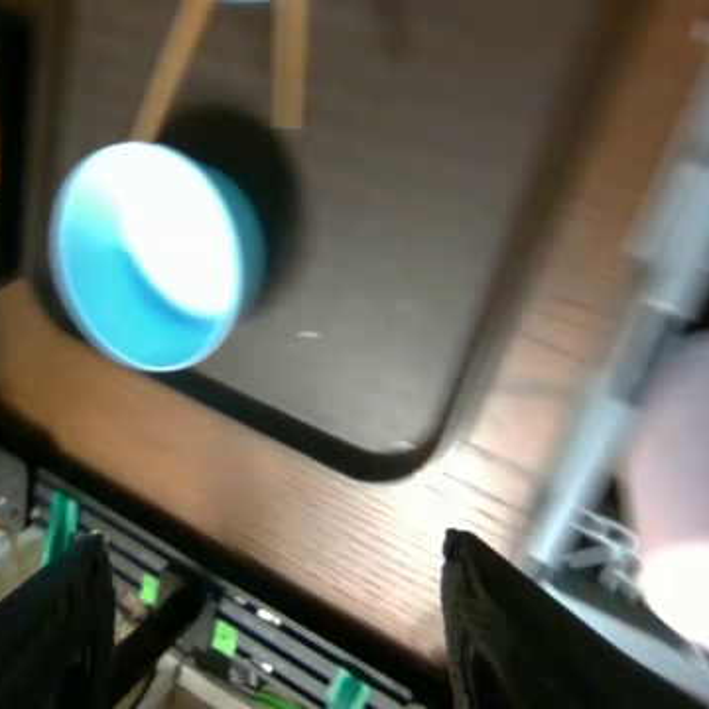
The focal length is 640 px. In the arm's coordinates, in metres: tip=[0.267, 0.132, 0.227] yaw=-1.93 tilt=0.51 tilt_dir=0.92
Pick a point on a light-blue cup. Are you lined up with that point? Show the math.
Light-blue cup: pixel (158, 237)
Spot straight below the gripper: (509, 303)
Error right in the image ≈ -0.199 m
Error up in the image ≈ 0.018 m
Image right, in the arm's axes = (cos(yaw), sin(yaw)) = (cos(-1.93), sin(-1.93)) = (-0.352, -0.936)
Image up, in the arm's axes = (-sin(yaw), cos(yaw)) = (0.936, -0.352)
Move = error right × image right + error up × image up = -0.199 × (-0.352, -0.936) + 0.018 × (0.936, -0.352) = (0.087, 0.180) m
Goal = tip + move = (0.267, 0.132) + (0.087, 0.180) = (0.354, 0.312) m
Distance to move = √(0.087² + 0.180²) = 0.200 m
Lined up (within 0.02 m)? 0.200 ≥ 0.02, so no
